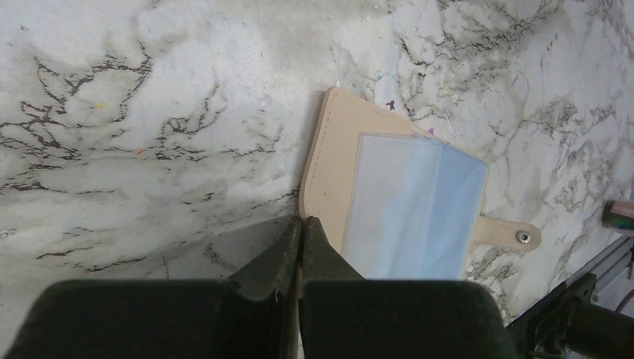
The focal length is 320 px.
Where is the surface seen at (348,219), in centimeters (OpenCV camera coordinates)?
(1.5, 1.9, 16.8)

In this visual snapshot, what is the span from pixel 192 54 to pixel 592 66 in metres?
0.428

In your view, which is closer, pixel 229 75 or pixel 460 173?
pixel 229 75

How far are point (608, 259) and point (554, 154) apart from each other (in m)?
0.315

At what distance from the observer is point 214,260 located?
0.433 ft

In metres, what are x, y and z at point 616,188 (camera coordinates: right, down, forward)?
(0.445, 0.007, 0.482)

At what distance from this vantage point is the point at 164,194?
0.118 m

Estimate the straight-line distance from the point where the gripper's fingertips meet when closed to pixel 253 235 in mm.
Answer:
24

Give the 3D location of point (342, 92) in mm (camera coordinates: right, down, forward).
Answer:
(11, -43, 154)

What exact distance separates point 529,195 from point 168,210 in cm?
31.4

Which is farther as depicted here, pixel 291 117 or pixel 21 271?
pixel 291 117

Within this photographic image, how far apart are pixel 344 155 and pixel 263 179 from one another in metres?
0.043

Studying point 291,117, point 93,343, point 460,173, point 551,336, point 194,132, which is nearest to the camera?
point 93,343

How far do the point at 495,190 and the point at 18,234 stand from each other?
0.942 feet

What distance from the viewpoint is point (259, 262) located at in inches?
3.59

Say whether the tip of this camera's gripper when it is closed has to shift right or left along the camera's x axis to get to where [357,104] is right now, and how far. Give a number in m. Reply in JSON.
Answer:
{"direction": "right", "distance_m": 0.026}

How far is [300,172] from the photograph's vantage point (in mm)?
150

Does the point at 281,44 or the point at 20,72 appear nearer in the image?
the point at 20,72

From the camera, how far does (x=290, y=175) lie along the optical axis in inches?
5.81

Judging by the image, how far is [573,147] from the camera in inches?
13.88

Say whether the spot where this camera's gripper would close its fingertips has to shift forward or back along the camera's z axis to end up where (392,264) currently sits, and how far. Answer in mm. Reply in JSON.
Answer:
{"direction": "forward", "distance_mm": 42}

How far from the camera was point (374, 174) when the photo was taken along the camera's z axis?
0.173 m

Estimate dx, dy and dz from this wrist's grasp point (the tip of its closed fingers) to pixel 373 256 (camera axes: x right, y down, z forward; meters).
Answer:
(0.037, 0.022, 0.032)

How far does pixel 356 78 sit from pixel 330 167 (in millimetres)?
47

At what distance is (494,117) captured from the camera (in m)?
0.246

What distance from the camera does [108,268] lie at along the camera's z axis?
110mm

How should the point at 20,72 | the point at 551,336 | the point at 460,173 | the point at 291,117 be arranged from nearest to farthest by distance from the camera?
the point at 20,72
the point at 291,117
the point at 460,173
the point at 551,336
